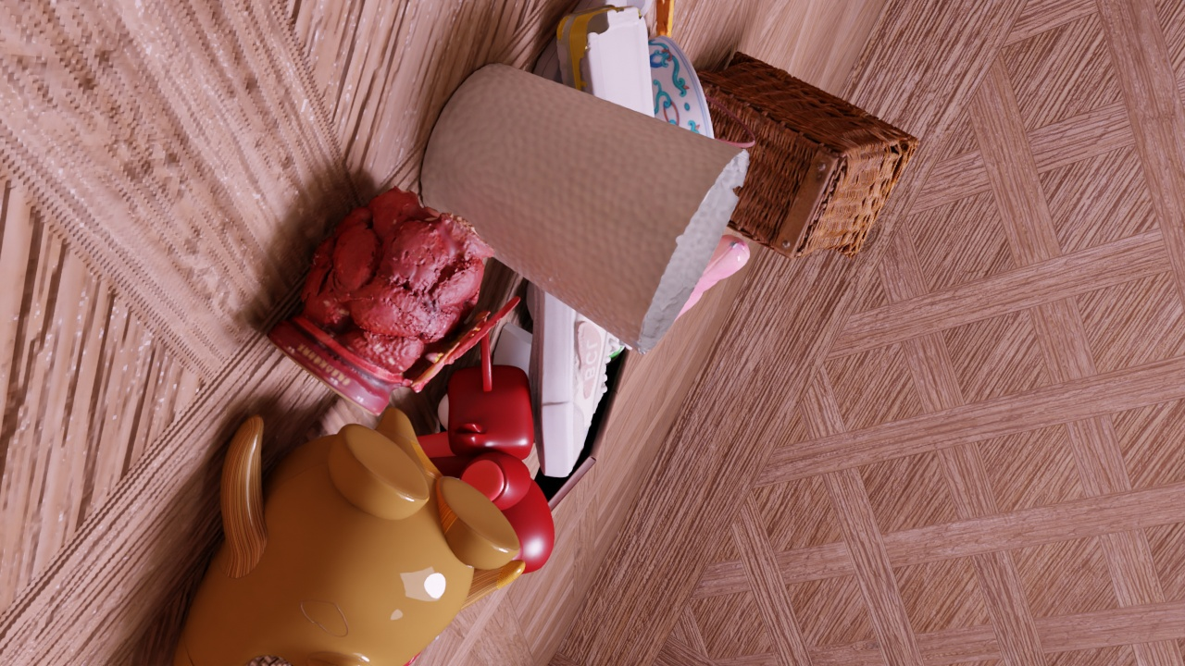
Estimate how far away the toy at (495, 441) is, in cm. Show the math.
Endpoints: (484, 337), (532, 571)
Physical span ≈ 19.0 cm
Span in pixels = sqrt((532 - 484)^2 + (571 - 337)^2) = 239 px
Focal length ≈ 850 px
Distance = focal length * physical span / span in pixels = 850 * 19.0 / 239 = 67.6 cm
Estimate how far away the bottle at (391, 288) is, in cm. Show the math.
Endpoints: (468, 222), (315, 377)
Physical span ≈ 11.5 cm
Span in pixels = sqrt((468 - 315)^2 + (377 - 222)^2) = 218 px
Distance = focal length * physical span / span in pixels = 850 * 11.5 / 218 = 44.8 cm
